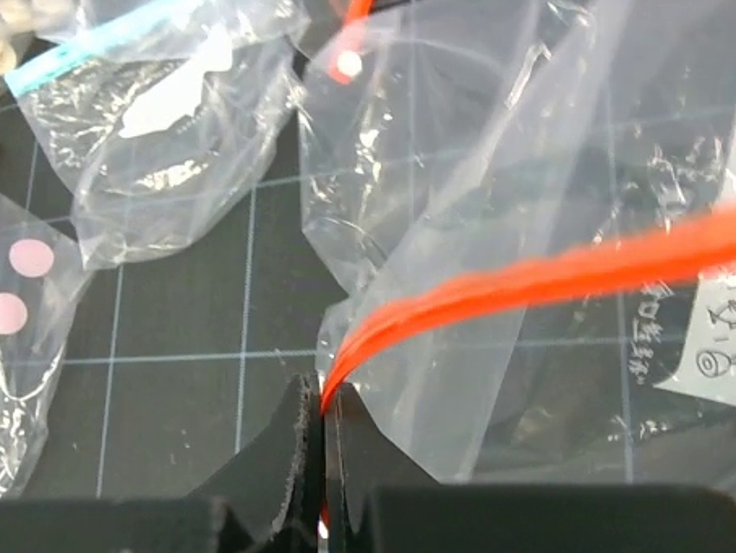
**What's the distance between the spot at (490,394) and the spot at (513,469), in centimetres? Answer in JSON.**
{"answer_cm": 3.7}

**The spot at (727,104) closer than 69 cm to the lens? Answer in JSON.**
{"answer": true}

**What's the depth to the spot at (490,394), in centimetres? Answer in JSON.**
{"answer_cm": 31.6}

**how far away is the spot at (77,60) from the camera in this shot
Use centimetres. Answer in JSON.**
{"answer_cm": 44.1}

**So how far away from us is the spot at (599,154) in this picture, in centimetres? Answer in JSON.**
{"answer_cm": 32.5}

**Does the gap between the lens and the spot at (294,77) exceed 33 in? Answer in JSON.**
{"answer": false}

